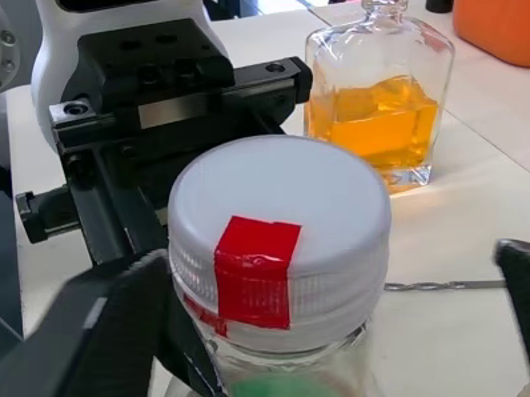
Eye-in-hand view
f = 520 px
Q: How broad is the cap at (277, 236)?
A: 31 mm
